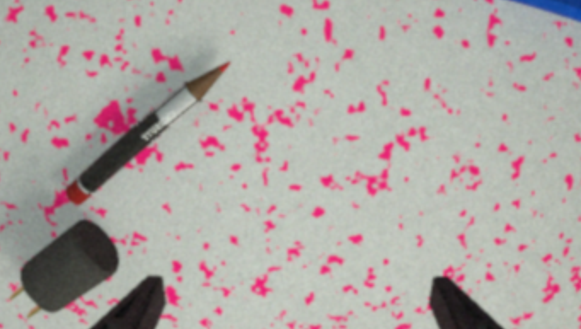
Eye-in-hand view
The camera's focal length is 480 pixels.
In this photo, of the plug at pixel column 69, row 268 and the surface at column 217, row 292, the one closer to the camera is the plug at pixel column 69, row 268.
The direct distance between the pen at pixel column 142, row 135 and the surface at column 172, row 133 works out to 15 mm.
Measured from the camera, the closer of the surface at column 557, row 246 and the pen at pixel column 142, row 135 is the pen at pixel column 142, row 135.
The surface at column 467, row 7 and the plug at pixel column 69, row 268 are 199 mm apart.
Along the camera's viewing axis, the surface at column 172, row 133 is 198 mm out.
